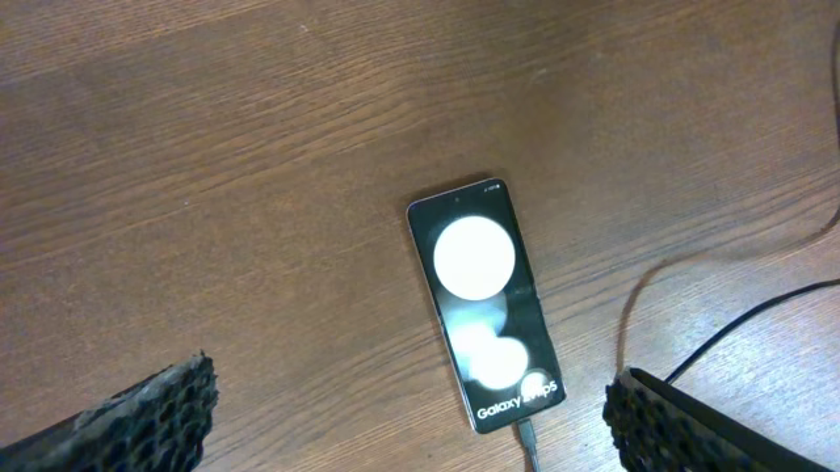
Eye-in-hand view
The real-world width of the phone @ (462, 220) is close to 6.9 centimetres.
Measured along its longest side, the phone @ (462, 220) is about 16.4 centimetres.
